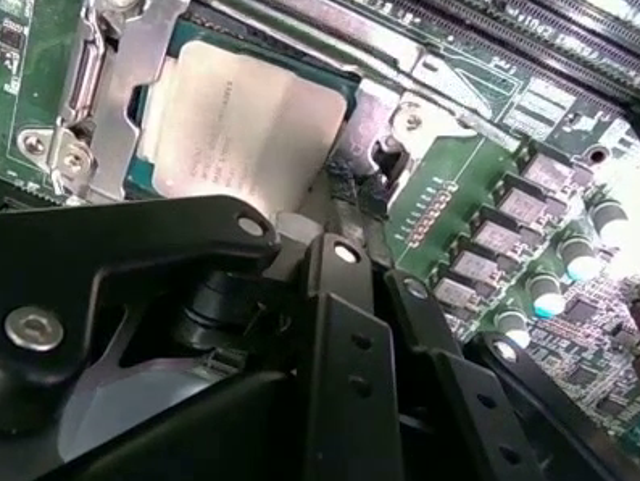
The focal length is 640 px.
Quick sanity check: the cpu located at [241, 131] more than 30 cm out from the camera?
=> no
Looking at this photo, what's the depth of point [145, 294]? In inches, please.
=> 3.8
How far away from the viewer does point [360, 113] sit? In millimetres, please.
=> 145
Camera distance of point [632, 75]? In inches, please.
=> 5.4
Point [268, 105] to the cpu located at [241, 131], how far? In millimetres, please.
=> 10
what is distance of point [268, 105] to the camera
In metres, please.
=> 0.143
